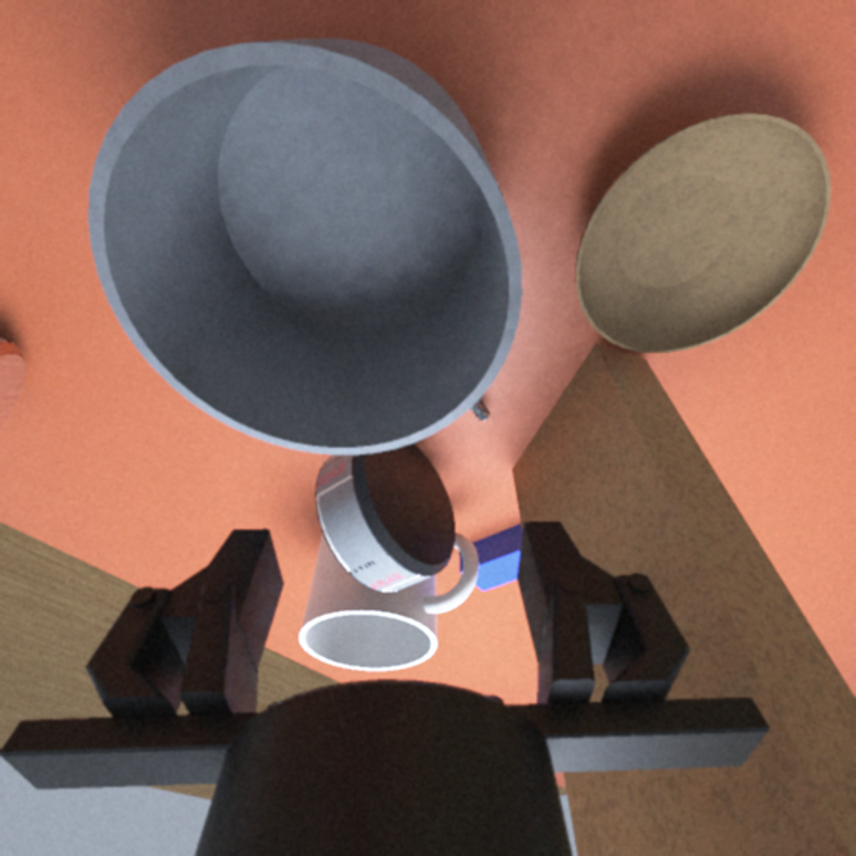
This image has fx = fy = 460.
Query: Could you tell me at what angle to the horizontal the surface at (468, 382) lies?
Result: around 89 deg
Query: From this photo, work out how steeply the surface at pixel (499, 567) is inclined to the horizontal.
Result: around 1 deg
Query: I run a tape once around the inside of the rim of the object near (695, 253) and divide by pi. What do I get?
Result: around 8.8cm
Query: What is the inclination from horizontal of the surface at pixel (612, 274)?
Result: around 28 deg
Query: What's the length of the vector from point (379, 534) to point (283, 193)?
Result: around 15.1cm
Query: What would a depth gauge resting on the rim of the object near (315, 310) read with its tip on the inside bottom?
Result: around 8.0cm
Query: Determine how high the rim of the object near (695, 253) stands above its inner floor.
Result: around 2.0cm
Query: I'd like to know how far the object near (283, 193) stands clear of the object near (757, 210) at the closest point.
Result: around 3.3cm
